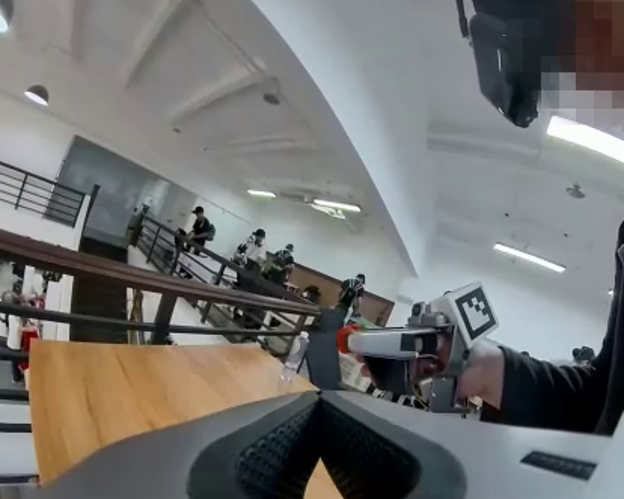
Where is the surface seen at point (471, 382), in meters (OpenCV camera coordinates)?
(0.201, 0.161, 0.218)

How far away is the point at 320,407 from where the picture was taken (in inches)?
3.34

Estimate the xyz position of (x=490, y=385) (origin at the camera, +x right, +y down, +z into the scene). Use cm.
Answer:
(23.1, 16.7, 21.2)

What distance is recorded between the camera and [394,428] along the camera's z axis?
58 mm

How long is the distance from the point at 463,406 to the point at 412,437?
277 millimetres

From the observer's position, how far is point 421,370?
0.242 meters

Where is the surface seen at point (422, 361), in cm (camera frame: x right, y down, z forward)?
(13.7, 13.4, 24.0)

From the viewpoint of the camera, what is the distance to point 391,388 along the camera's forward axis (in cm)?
25.8

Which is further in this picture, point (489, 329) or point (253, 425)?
point (489, 329)

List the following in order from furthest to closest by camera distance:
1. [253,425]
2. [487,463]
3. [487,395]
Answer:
1. [487,395]
2. [253,425]
3. [487,463]

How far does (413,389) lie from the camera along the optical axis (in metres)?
0.239

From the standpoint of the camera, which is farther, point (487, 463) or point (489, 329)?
point (489, 329)

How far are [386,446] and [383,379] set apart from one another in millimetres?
247

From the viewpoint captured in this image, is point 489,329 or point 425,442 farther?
point 489,329

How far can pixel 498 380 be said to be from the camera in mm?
208

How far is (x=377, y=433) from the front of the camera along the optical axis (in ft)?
0.189

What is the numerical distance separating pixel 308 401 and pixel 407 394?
24.1cm

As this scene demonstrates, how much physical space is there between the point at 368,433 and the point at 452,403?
246mm

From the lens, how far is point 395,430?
0.058m

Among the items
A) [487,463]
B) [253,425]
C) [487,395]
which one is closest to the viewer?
[487,463]

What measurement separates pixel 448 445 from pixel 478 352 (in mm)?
247

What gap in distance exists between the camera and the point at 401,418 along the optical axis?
65 millimetres
